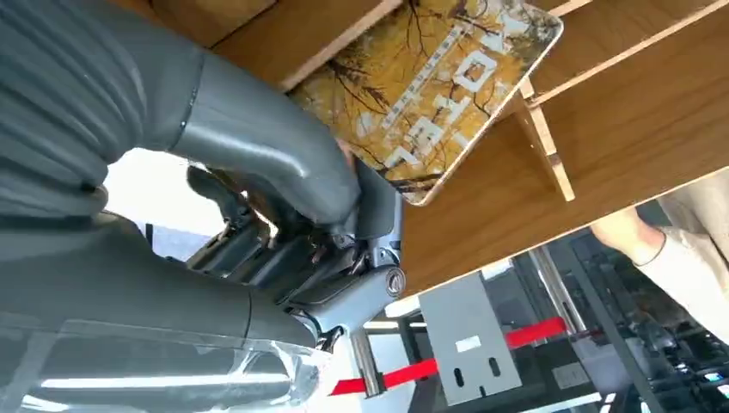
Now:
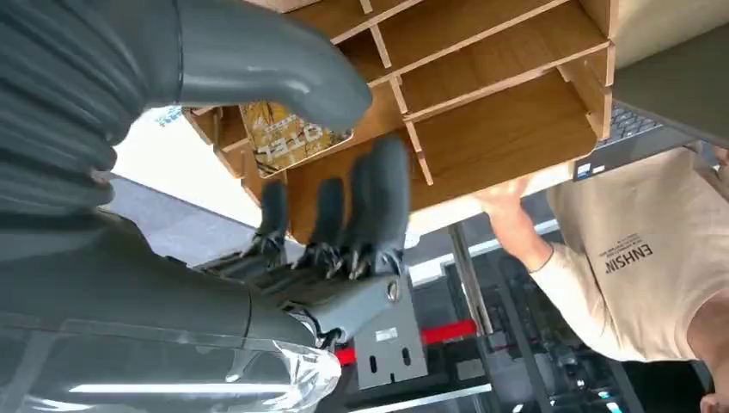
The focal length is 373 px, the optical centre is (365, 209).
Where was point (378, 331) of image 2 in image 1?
[459, 341]
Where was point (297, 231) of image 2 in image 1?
hidden
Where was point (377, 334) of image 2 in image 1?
[458, 344]
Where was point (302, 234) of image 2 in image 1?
hidden
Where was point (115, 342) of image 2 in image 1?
on the gripper
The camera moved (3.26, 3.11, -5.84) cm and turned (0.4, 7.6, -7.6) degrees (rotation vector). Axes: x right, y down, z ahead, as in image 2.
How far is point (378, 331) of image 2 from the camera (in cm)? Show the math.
Same point in image 1: (459, 341)
Lens distortion: small
Without the rotation = (459, 341) rotated by (-0.4, -7.6, 7.6) degrees = (390, 349)
Shift in y = 349 - 331 = 18 px
Pixels from centre = 349 - 209 = 140 px
Depth = (focal length × move down - pixels from centre × move ahead) / shift = (373 × 3.11 - 140 × (-5.84)) / 18 = (1160.03 - (-817.6)) / 18 = 1977.63 / 18 = 109.9 cm
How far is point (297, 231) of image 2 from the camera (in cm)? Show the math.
Same point in image 1: hidden, so can't triangulate
Depth by eye ≈ 25.7 cm
